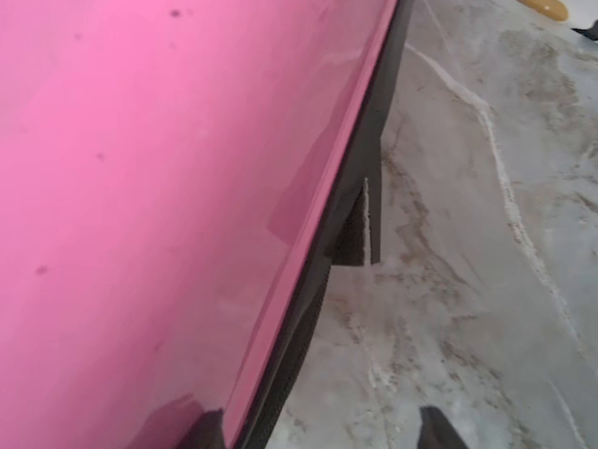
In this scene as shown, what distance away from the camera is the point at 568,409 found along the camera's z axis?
0.260 metres

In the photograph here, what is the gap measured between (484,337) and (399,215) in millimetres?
96

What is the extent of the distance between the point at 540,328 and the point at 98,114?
0.300 metres

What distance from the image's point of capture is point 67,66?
0.066 metres

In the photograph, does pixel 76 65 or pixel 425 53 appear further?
pixel 425 53

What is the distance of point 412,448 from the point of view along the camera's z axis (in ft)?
0.825

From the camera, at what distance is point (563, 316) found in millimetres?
278

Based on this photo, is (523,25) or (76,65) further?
(523,25)

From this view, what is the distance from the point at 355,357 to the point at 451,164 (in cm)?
15.7

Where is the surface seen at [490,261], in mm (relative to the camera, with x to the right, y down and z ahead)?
(139, 24, 289)

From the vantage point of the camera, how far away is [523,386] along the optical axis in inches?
10.39

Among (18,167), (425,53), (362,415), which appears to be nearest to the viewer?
(18,167)

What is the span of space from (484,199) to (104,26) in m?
0.294

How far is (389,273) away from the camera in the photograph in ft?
0.935

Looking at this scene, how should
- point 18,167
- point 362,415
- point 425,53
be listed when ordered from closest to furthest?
point 18,167, point 362,415, point 425,53

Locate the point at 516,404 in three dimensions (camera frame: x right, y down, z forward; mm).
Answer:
(140, 107, 260)

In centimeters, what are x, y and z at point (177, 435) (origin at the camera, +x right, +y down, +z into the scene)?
(-2.6, 4.2, 9.2)

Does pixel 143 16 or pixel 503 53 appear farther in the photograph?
pixel 503 53

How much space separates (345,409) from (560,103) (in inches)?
11.61

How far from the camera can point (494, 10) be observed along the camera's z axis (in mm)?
367

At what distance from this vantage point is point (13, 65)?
63 millimetres

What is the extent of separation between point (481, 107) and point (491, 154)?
4.2cm

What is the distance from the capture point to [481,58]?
0.348m
